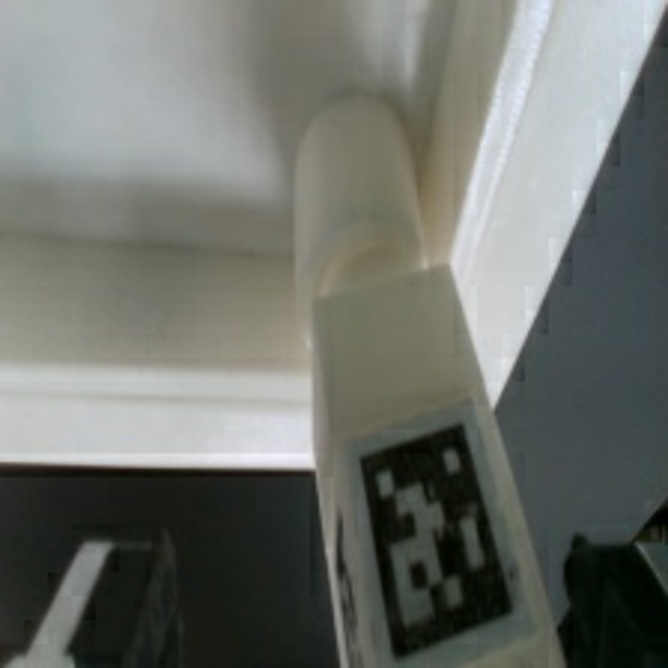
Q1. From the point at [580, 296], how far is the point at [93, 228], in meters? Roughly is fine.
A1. 0.16m

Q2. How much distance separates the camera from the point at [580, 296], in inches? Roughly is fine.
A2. 7in

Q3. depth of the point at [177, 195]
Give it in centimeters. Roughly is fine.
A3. 13cm

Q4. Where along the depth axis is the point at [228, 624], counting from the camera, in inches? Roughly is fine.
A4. 11in

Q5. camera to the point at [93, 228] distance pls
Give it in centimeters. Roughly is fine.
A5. 13cm

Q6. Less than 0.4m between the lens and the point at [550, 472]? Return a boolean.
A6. True

